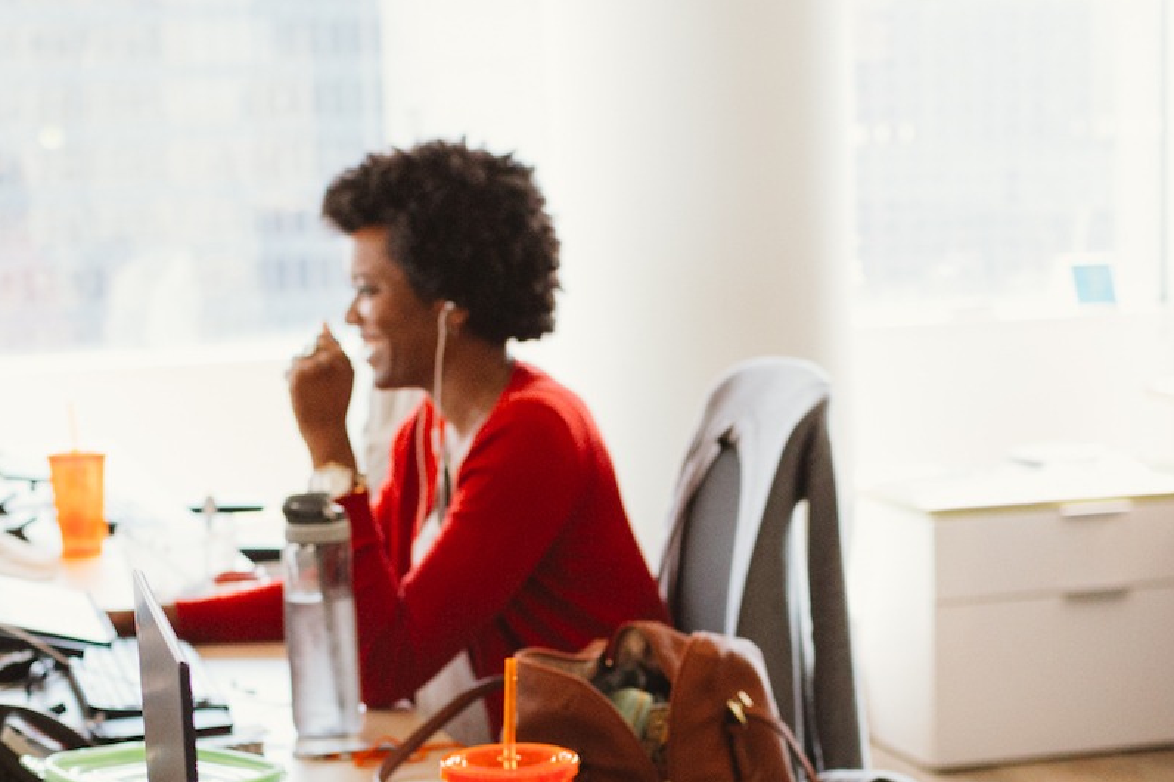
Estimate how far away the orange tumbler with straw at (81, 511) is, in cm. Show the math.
Endpoints: (75, 450), (85, 558)
Physical span ≈ 16.0 cm
Span in pixels = √((85 - 75)² + (558 - 450)²) = 108 px
Focal length ≈ 2410 px
Distance from the camera = focal length × physical span / span in pixels = 2410 × 16.0 / 108 = 357.0 cm
